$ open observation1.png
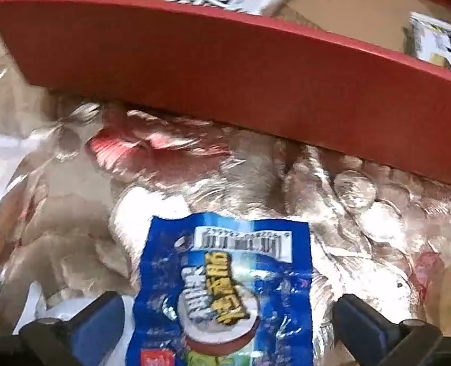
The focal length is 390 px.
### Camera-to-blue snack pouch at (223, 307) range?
About 4.9 inches

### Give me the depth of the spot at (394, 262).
About 6.4 inches

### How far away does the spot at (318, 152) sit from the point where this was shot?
About 7.5 inches

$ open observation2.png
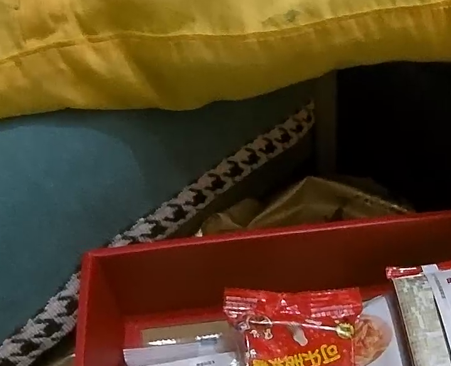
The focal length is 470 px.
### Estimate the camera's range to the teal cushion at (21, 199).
About 9.0 inches

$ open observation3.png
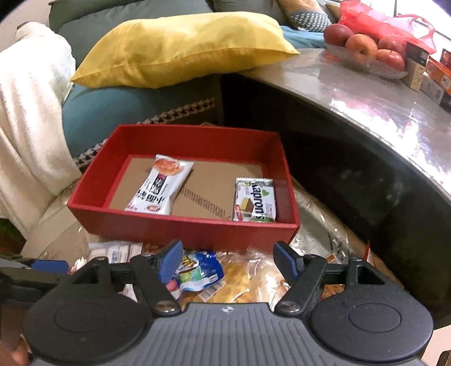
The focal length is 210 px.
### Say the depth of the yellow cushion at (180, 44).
About 10.3 inches

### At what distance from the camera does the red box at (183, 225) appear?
About 8.6 inches

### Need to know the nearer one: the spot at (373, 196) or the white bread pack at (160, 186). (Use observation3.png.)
The spot at (373, 196)

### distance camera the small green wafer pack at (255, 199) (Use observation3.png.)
About 11.8 inches

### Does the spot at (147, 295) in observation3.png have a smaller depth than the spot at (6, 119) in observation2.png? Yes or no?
Yes

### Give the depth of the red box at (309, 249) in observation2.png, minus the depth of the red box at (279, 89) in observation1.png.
4.0 inches

